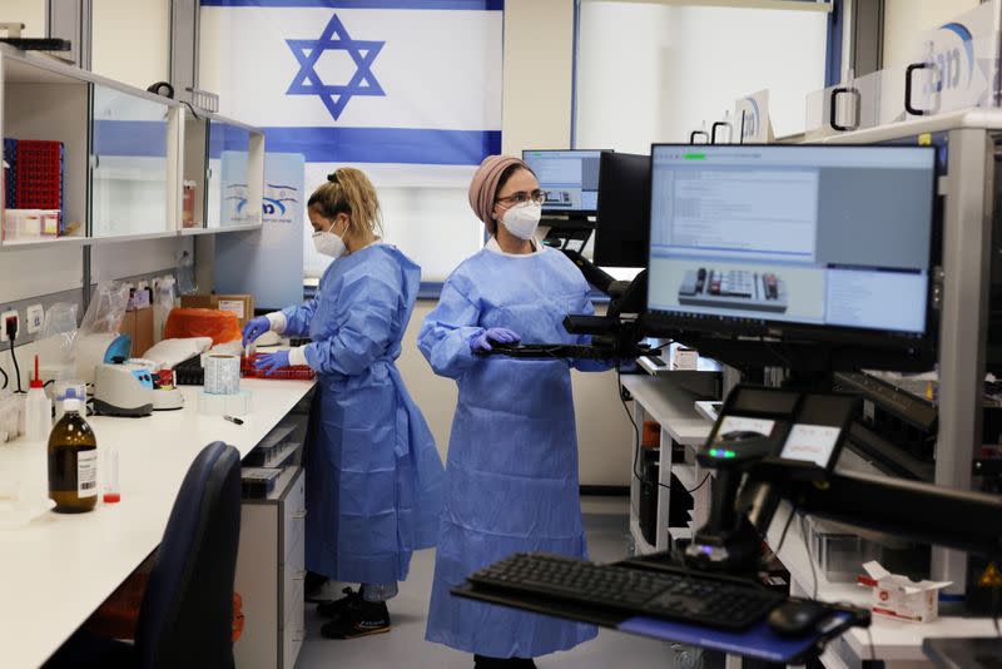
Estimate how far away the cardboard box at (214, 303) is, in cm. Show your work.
Edges: (180, 306), (254, 309)
Actual size ≈ 29.3 cm
Size in the image = √((254 − 180)² + (309 − 306)²) = 74 px
Focal length ≈ 1160 px
Distance = focal length × actual size ÷ size in the image = 1160 × 29.3 ÷ 74 = 459.3 cm
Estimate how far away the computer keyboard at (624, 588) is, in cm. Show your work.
Edges: (483, 568), (770, 612)
Actual size ≈ 31.2 cm
Size in the image = √((770 − 483)² + (612 − 568)²) = 290 px
Distance = focal length × actual size ÷ size in the image = 1160 × 31.2 ÷ 290 = 124.8 cm
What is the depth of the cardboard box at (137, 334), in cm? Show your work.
Edges: (137, 309), (138, 356)
Actual size ≈ 17.1 cm
Size in the image = √((138 − 137)² + (356 − 309)²) = 47 px
Distance = focal length × actual size ÷ size in the image = 1160 × 17.1 ÷ 47 = 422.0 cm
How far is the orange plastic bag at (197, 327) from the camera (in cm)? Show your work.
Edges: (165, 322), (241, 330)
Actual size ≈ 27.7 cm
Size in the image = √((241 − 165)² + (330 − 322)²) = 76 px
Distance = focal length × actual size ÷ size in the image = 1160 × 27.7 ÷ 76 = 422.8 cm
